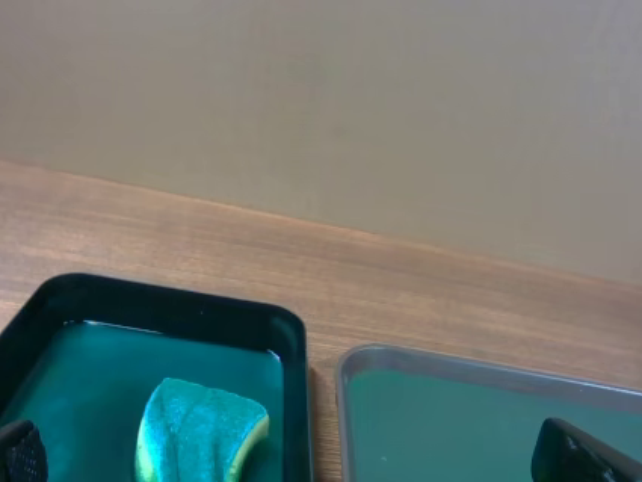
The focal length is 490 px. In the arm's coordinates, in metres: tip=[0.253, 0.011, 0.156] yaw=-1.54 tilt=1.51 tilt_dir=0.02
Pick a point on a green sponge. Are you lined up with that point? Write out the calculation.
Green sponge: at (204, 425)
Spot straight below the gripper: below the image
Gap right in the image ≈ -0.020 m
Gap up in the image ≈ 0.124 m
Image right, in the arm's axes = (cos(yaw), sin(yaw)) = (cos(-1.54), sin(-1.54)) = (0.031, -1.000)
Image up, in the arm's axes = (-sin(yaw), cos(yaw)) = (1.000, 0.031)
Move = gap right * image right + gap up * image up = -0.020 * (0.031, -1.000) + 0.124 * (1.000, 0.031) = (0.123, 0.024) m
Target = tip + move = (0.253, 0.011) + (0.123, 0.024) = (0.376, 0.035) m
Distance to move = sqrt(0.123^2 + 0.024^2) = 0.125 m
Lined up (within 0.02 m)? 0.125 >= 0.02, so no
